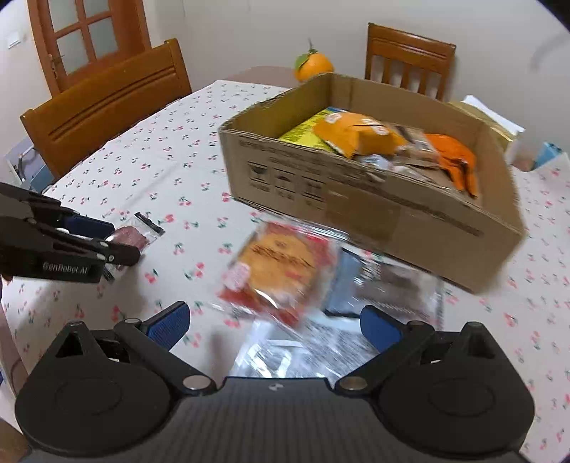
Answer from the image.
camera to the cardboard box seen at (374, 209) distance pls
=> roughly 0.177 m
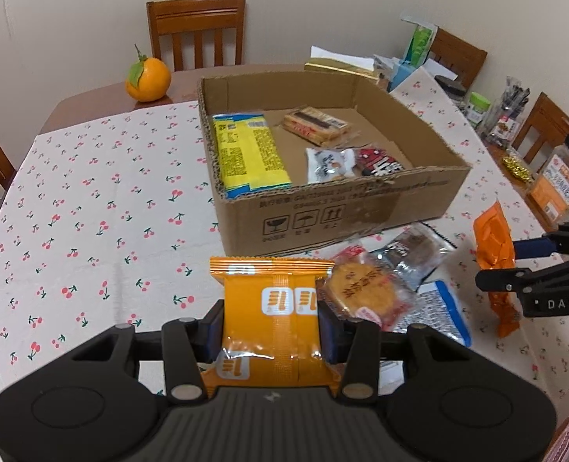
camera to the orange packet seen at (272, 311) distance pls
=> roughly 0.135 m
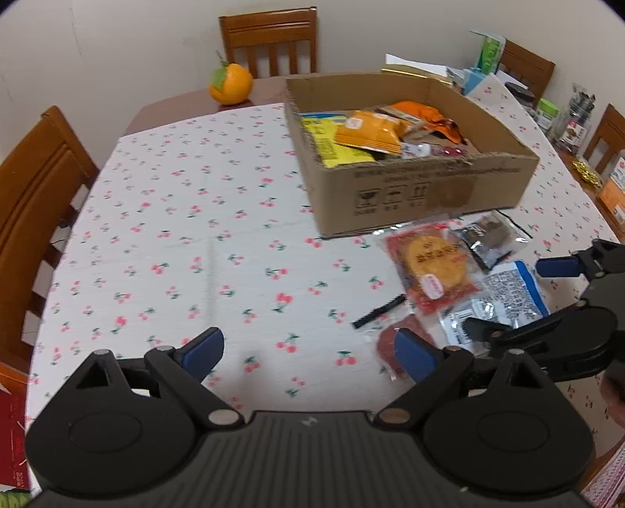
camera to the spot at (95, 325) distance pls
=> roughly 0.210 m
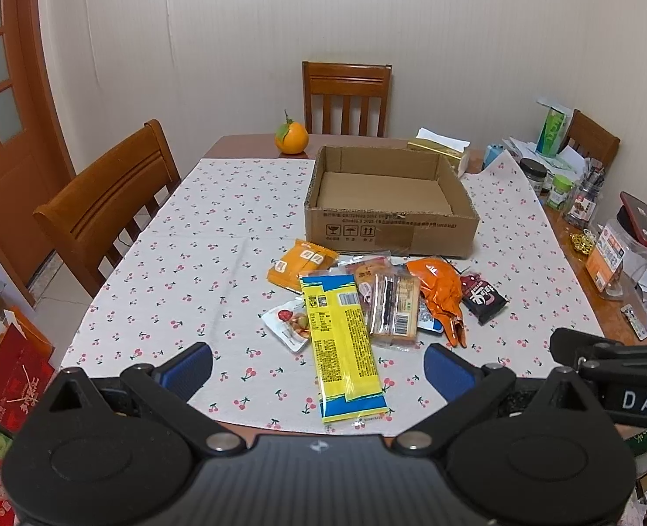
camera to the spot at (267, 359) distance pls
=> roughly 0.352 m
